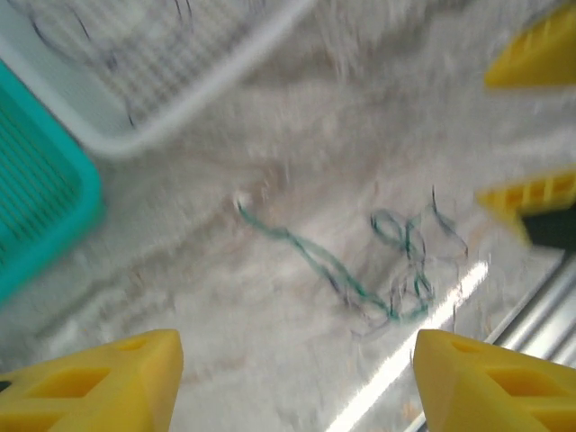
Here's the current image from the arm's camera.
(1) What's the sideways direction that gets the gripper clear of the white basket located at 124,69?
Solution: Right.
(2) Toward which side of the image, left or right, must the teal basket located at 50,195 move to be horizontally centred?
Solution: Right.
(3) Looking at the frame, which way is the white basket located at 124,69 from the teal basket located at 50,195, up or down?
Solution: Up.
